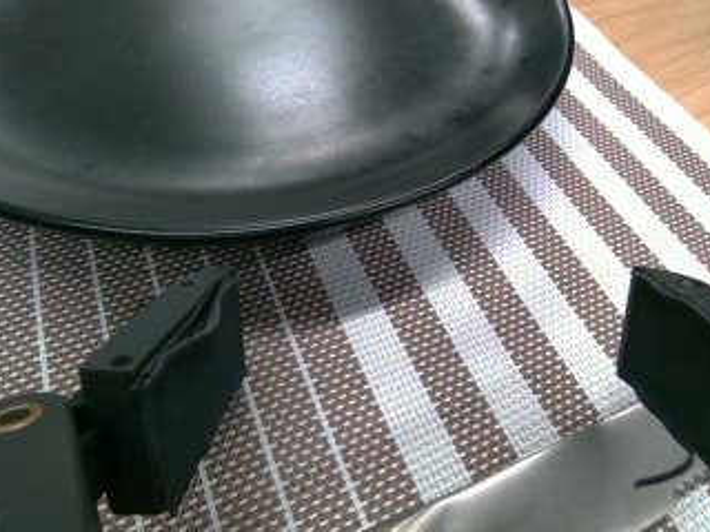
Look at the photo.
<question>Compute the depth of the striped placemat at pixel [453, 289] in camera coordinates.</question>
<answer>It's about 4.8 inches away.</answer>
<question>how far is it pixel [18, 340] to pixel [495, 278]</question>
<answer>I get 4.5 inches.</answer>
<question>Is it the table knife at pixel [542, 488] or the black plate at pixel [229, 100] that's closer to the camera?</question>
<answer>Looks like the table knife.</answer>
<question>Please tell me the depth of pixel [495, 278] as seen from the camera.</question>
<answer>About 4.9 inches.</answer>
<question>Let me know the depth of pixel [158, 324].</question>
<answer>Its depth is about 2.9 inches.</answer>
<question>How far from the camera would you say pixel [18, 340] is?</question>
<answer>Roughly 4.4 inches.</answer>
<question>Which is closer: pixel [23, 342], pixel [597, 56]?</question>
<answer>Pixel [23, 342], it seems.</answer>
<question>Does pixel [89, 91] appear closer to the camera than pixel [151, 400] in this picture?</question>
<answer>nope</answer>
